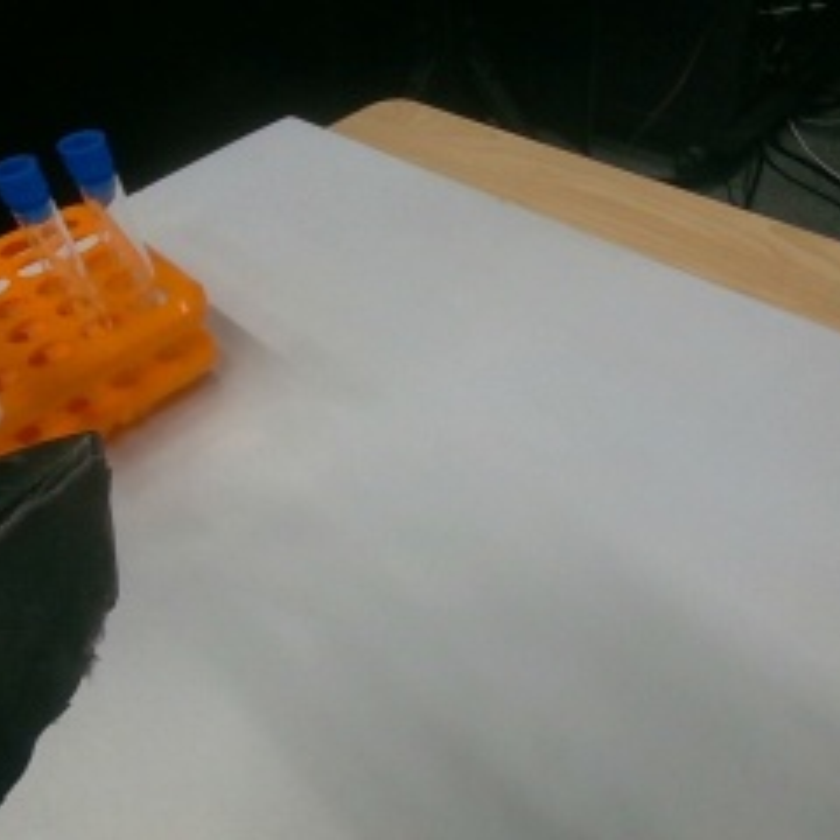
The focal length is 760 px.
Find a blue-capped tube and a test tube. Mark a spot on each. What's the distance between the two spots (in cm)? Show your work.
Blue-capped tube: at (82, 148), depth: about 26.5 cm
Test tube: at (15, 180), depth: about 25.4 cm
Difference in the image plane: about 2.3 cm
Depth difference = 26.5 - 25.4 = 1.1 cm
Straight-line distance = sqrt(difference in the image plane^2 + depth difference^2) = sqrt(2.3^2 + 1.1^2) = 2.5 cm
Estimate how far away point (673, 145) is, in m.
1.508
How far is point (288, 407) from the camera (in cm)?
33.3
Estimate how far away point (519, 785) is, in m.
0.213
